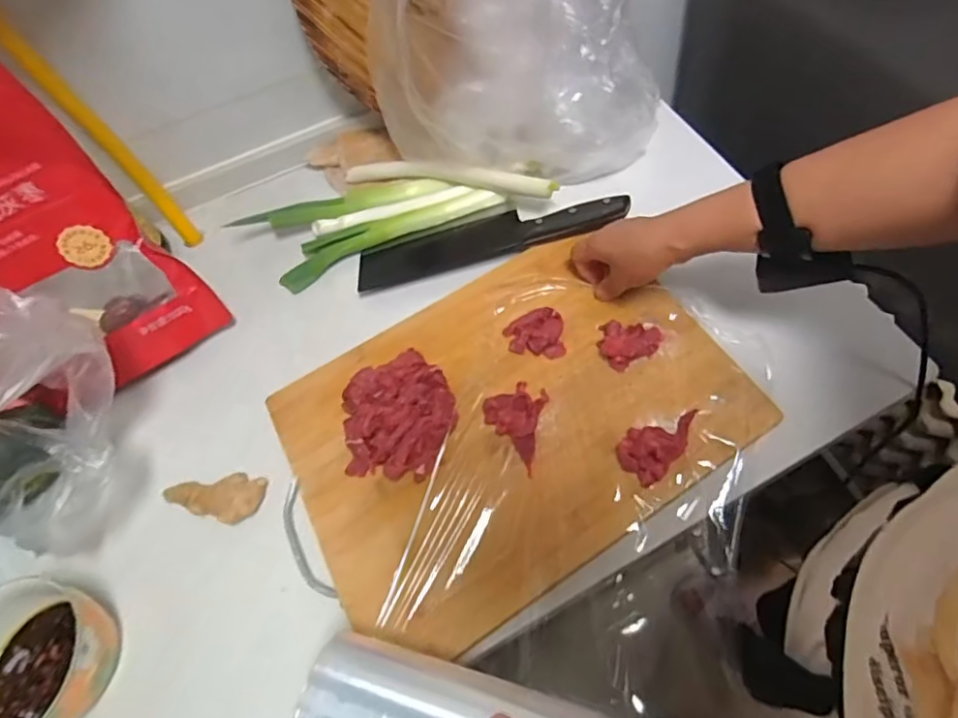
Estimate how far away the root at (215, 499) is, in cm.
49.1
